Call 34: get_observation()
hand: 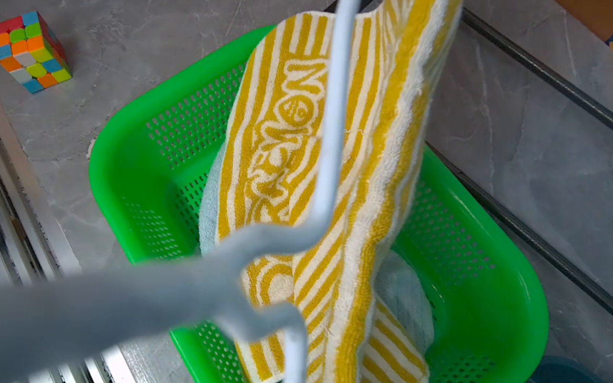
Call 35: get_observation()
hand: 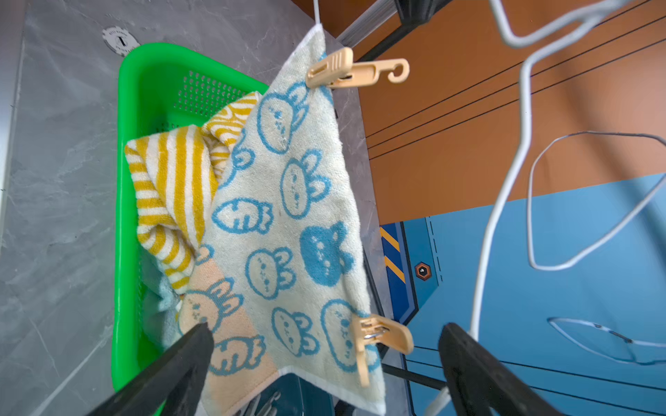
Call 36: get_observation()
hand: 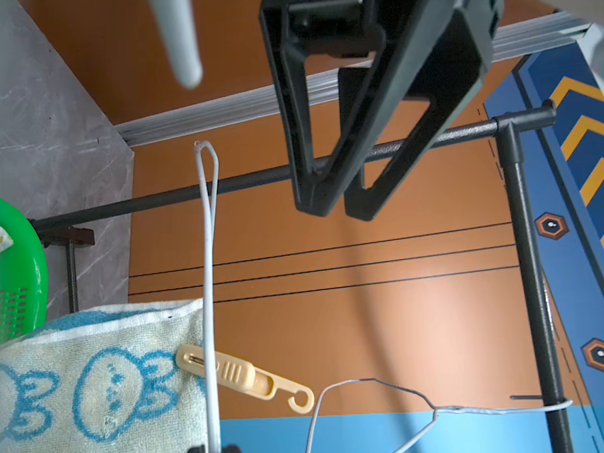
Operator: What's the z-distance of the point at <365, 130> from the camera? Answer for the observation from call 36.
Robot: 14.9 centimetres
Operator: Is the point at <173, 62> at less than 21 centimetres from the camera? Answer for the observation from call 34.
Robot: no
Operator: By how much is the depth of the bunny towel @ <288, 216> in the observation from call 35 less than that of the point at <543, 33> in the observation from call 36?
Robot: 63.6 centimetres
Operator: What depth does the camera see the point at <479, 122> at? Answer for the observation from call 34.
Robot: 46.8 centimetres
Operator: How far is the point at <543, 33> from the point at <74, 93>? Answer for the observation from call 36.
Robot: 88.9 centimetres
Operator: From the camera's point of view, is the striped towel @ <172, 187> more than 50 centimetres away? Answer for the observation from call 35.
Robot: no
